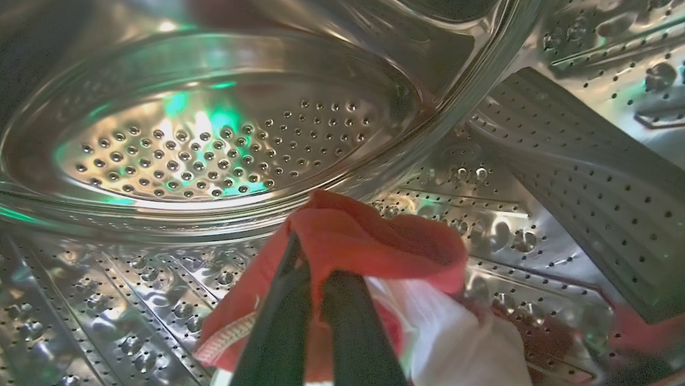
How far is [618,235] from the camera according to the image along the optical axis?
145 millimetres

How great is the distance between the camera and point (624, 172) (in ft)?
0.480

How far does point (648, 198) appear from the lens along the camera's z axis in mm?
137

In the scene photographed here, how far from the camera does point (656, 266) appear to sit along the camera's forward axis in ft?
0.433
